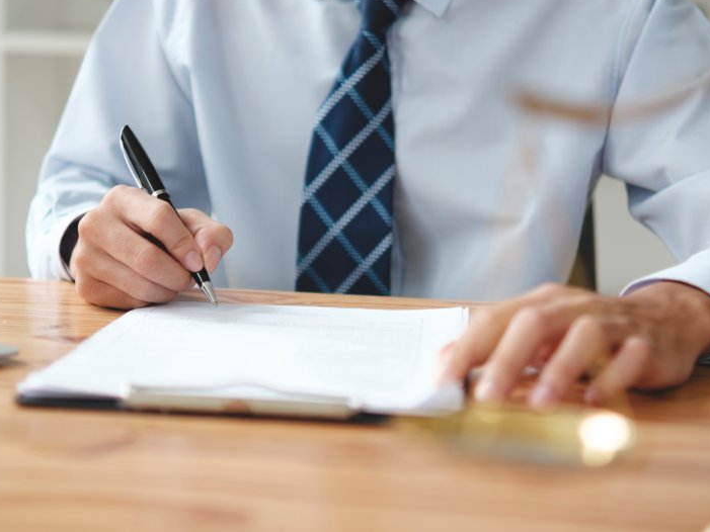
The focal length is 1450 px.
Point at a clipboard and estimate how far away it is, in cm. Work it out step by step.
Pixel: (215, 403)
Endpoints: (17, 394), (386, 417)
Size in the image = √((386 − 17)² + (417 − 394)²) = 370 px
Physical size ≈ 19.9 cm
Distance from the camera = focal length × physical size / size in the image = 1450 × 19.9 / 370 = 78.0 cm
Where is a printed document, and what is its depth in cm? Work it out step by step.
Pixel: (265, 357)
Endpoints: (21, 382), (459, 336)
Size in the image = √((459 − 21)² + (382 − 336)²) = 440 px
Physical size ≈ 26.3 cm
Distance from the camera = focal length × physical size / size in the image = 1450 × 26.3 / 440 = 86.7 cm
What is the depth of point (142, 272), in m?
1.004
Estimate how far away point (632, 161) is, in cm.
123.6
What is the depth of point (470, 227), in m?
1.282
